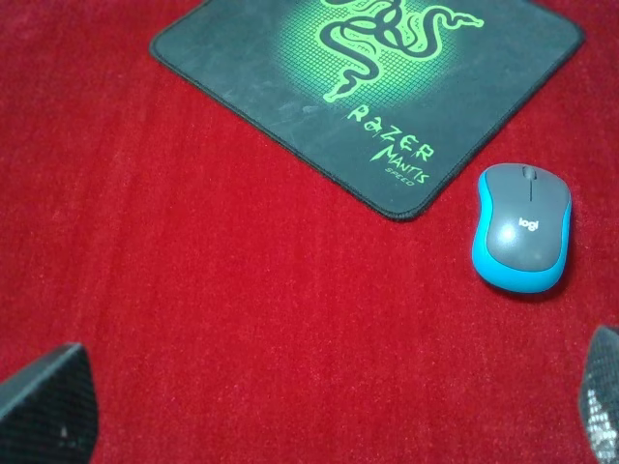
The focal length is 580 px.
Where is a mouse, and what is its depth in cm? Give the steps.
Position in the image: (520, 239)
Endpoints: (478, 224), (568, 232)
Span in the image = sqrt((568 - 478)**2 + (232 - 224)**2) = 90 px
True span ~ 5.3 cm
Depth = focal length * true span / span in the image = 580 * 5.3 / 90 = 34.2 cm
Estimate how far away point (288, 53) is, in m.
0.48
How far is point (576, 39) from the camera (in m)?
0.47
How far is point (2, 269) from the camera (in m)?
0.39
